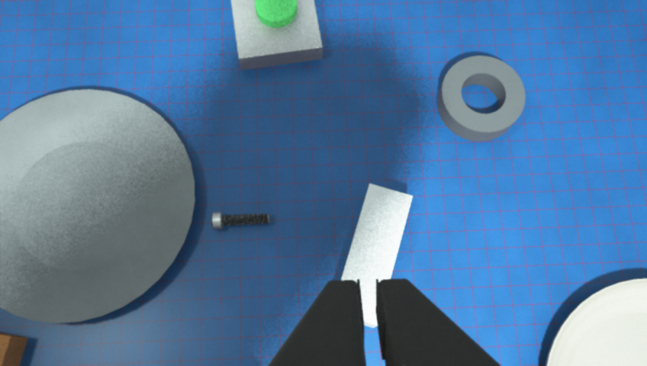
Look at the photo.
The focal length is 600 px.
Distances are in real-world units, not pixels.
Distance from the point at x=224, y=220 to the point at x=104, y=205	8.6 centimeters
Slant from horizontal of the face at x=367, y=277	0°
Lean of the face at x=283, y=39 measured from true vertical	90°
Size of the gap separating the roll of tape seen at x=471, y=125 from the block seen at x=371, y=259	6.7 centimeters
